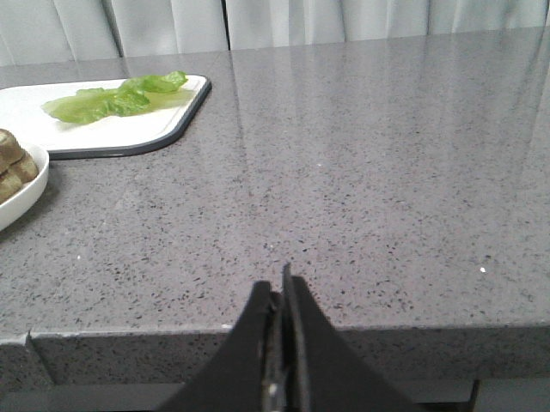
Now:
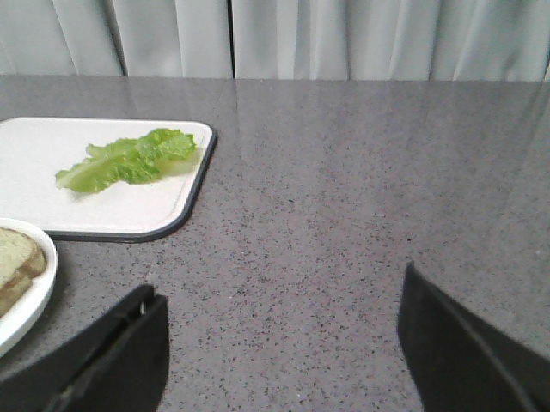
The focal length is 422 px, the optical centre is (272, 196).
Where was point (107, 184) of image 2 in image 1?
[97, 117]
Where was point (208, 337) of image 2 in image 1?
[200, 213]
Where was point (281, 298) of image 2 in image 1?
[280, 181]
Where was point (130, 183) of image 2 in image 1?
[120, 116]
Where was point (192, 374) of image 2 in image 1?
[183, 239]
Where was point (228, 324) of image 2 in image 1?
[222, 203]
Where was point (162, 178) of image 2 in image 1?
[154, 111]
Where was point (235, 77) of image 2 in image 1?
[231, 49]
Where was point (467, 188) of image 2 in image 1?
[475, 95]
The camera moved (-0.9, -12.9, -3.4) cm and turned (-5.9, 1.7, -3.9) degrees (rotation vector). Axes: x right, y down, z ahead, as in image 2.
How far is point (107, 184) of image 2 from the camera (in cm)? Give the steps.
Same point in image 1: (97, 117)
Lens distortion: small
Without the rotation = (97, 117) rotated by (5.9, -1.7, 3.9) degrees = (85, 57)
Shift in y = 57 - 184 = -127 px
Pixels from centre = 57 - 196 = -139 px
Depth = (focal length * move down - pixels from centre * move ahead) / shift = (422 * (-12.9) - (-139) * (-3.4)) / (-127) = (-5443.8 - 472.6) / (-127) = -5916.4 / (-127) = 46.6 cm
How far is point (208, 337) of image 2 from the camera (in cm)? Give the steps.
Same point in image 1: (200, 213)
Lens distortion: small
Without the rotation = (200, 213) rotated by (5.9, -1.7, 3.9) degrees = (187, 164)
Shift in y = 164 - 337 = -173 px
Pixels from centre = 164 - 196 = -32 px
Depth = (focal length * move down - pixels from centre * move ahead) / shift = (422 * (-12.9) - (-32) * (-3.4)) / (-173) = (-5443.8 - 108.8) / (-173) = -5552.6 / (-173) = 32.1 cm
